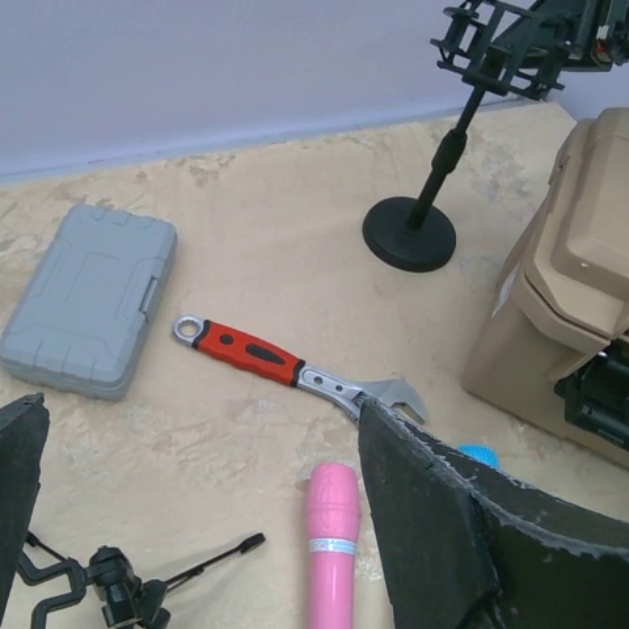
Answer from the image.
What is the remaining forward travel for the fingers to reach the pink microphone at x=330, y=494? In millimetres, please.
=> Around 112 mm to go.
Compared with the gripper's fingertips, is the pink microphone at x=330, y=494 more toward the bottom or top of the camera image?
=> The pink microphone at x=330, y=494 is closer to the bottom edge than the gripper's fingertips.
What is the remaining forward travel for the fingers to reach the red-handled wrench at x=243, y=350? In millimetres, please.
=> Around 259 mm to go.
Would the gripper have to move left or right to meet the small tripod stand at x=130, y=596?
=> It's left for the small tripod stand at x=130, y=596.
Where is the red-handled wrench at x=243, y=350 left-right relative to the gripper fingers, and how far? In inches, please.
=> Looks like 0.7 in to the right.
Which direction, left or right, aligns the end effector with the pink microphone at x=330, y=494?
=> Going by the photo, right.
